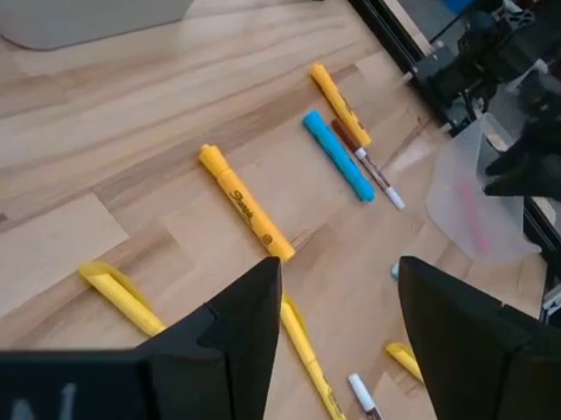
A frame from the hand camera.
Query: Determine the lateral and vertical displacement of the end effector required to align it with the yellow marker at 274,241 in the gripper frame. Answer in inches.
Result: left: 1.5 inches and down: 3.2 inches
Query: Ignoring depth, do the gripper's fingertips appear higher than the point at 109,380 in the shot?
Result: yes
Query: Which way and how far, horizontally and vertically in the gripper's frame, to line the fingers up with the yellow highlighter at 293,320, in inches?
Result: left: 0.9 inches and down: 5.3 inches
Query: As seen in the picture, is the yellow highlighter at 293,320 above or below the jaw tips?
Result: below
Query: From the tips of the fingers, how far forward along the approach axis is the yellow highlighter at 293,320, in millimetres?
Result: 166 millimetres
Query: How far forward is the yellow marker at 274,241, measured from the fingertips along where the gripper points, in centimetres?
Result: 20.2 centimetres
